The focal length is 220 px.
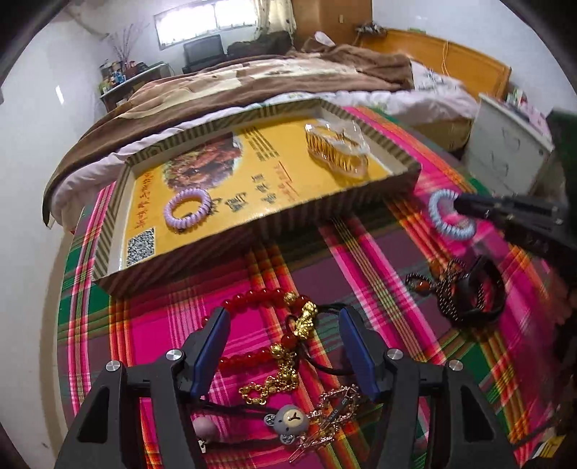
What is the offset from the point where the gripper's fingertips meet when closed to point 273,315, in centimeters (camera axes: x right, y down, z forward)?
(-0.9, 0.8, 1.8)

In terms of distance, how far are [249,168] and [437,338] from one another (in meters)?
0.248

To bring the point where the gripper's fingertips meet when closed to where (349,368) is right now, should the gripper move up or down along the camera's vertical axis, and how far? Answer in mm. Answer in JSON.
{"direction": "down", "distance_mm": 39}

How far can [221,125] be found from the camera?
0.288 meters

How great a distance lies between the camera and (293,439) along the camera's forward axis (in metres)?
0.092

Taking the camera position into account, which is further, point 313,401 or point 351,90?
point 351,90

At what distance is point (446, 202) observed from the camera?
0.169m

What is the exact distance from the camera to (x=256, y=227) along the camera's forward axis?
159 mm

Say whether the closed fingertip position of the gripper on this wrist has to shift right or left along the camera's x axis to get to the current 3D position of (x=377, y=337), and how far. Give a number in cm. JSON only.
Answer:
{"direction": "right", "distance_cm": 4.0}

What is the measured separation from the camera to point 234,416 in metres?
0.110

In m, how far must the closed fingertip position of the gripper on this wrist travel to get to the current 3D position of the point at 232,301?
0.043

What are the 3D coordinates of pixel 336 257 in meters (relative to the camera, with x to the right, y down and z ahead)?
(0.039, 0.004, 0.171)

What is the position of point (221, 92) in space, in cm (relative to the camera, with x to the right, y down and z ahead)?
(-24.3, -59.8, 64.6)

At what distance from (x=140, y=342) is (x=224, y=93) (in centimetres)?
81.3

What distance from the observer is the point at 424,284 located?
0.147m

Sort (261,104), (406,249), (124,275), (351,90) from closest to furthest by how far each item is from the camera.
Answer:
(124,275)
(406,249)
(261,104)
(351,90)

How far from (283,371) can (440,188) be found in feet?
0.837

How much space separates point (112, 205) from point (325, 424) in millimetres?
291

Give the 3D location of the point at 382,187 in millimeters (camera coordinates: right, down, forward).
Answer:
(87, -58, 180)

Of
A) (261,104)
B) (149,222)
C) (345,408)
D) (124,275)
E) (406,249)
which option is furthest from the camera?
(261,104)

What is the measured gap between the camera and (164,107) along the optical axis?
620 mm

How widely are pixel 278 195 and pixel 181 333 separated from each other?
149 millimetres

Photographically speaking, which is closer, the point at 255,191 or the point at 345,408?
the point at 345,408

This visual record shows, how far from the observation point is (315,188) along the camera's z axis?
213mm

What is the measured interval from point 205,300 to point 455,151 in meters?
1.147

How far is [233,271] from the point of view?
0.561ft

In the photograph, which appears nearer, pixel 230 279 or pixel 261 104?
pixel 230 279
